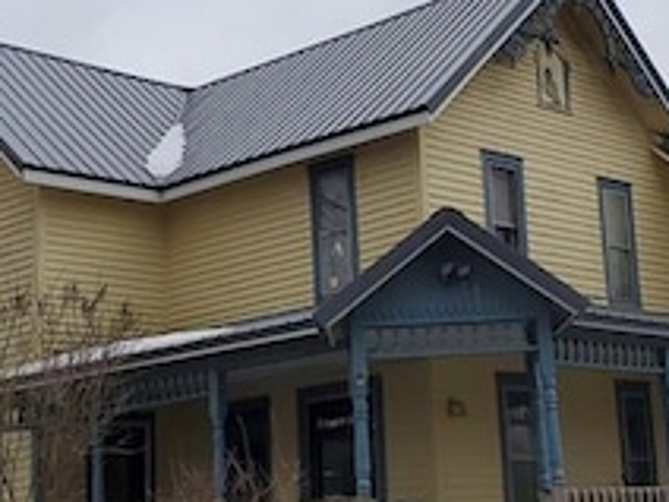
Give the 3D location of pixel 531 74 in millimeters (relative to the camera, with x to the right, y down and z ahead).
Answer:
(2449, -2192, 19164)

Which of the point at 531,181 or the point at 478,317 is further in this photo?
the point at 531,181

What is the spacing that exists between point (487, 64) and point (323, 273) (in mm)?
3193

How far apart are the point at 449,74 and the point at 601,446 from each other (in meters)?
4.91

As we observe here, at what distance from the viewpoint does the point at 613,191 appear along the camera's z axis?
19979 mm

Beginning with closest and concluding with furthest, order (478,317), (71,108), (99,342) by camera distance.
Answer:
(478,317)
(99,342)
(71,108)

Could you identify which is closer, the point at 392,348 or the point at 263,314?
the point at 392,348

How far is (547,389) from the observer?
1426cm

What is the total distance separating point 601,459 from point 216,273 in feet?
17.0

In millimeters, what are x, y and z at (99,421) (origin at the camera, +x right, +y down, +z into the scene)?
(-2334, 1696, 15749)

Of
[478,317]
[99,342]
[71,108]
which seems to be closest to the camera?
[478,317]

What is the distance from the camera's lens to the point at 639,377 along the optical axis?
18.8 m

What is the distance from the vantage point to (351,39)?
21.6m

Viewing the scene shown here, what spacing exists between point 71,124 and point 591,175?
6.70m

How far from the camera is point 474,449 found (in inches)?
671

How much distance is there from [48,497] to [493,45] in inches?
276

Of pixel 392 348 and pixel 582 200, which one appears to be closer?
pixel 392 348

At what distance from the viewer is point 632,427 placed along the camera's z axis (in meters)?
19.1

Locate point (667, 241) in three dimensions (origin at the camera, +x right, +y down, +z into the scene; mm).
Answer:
(4476, -125, 20714)

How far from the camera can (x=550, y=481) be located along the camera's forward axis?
14073 mm

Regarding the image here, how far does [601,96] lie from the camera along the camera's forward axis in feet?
66.2

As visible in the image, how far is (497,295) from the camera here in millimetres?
14468

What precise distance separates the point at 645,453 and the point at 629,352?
347cm
